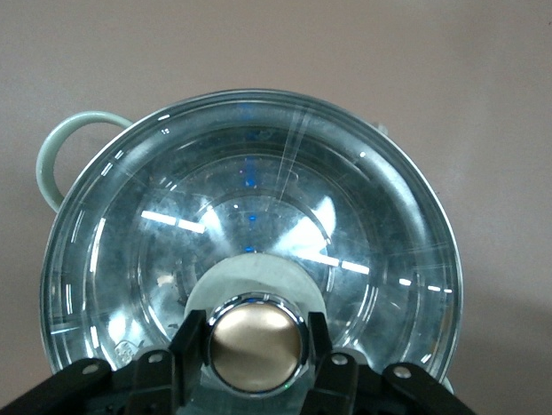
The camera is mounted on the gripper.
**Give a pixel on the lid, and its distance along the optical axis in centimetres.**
257,199, 21.5 cm

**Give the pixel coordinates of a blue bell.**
can't see any blue bell

